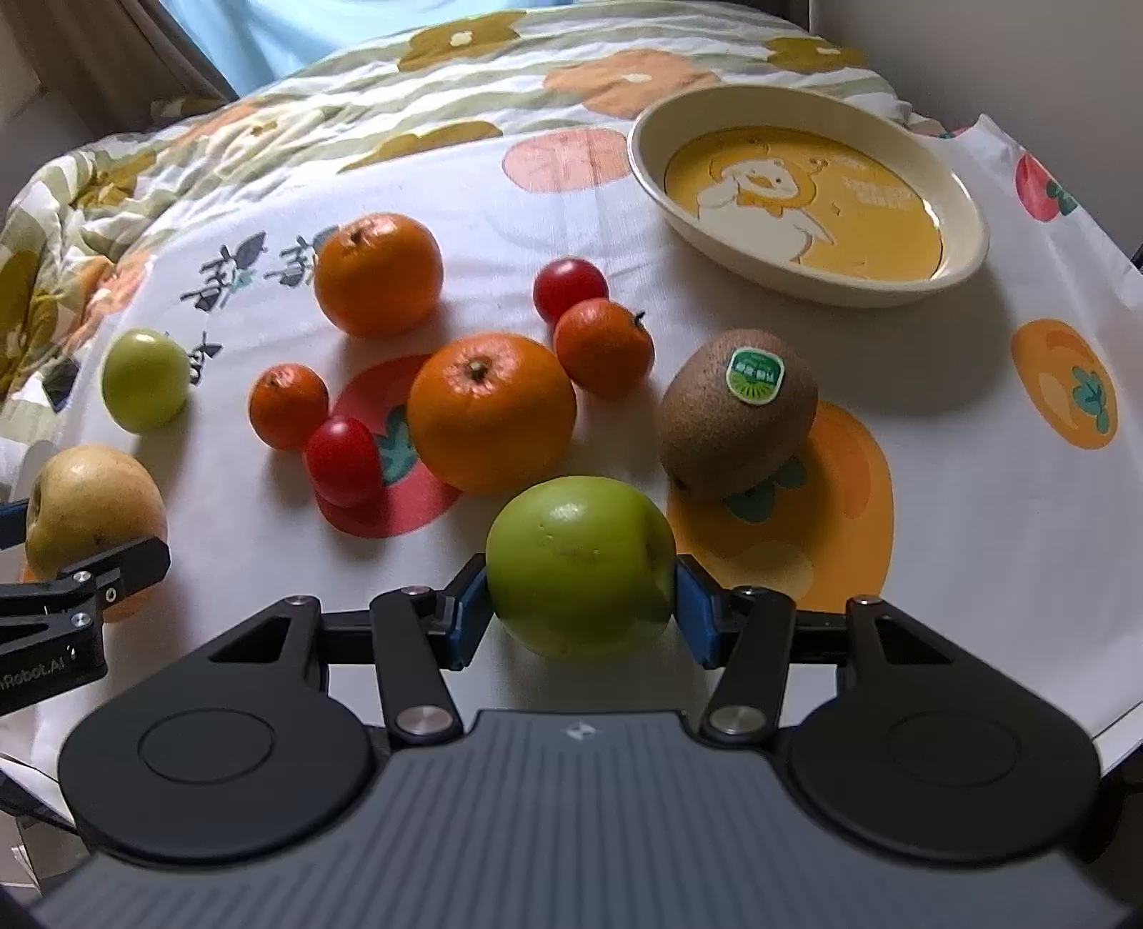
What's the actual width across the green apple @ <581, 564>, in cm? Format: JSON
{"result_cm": 4.4}
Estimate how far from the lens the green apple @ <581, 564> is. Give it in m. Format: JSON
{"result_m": 0.114}
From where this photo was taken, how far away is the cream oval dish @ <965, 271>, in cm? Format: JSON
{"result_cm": 18.5}
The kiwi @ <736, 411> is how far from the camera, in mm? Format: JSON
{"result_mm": 163}
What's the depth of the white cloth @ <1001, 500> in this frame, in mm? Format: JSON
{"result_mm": 171}
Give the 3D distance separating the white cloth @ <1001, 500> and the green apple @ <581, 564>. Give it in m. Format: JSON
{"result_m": 0.186}
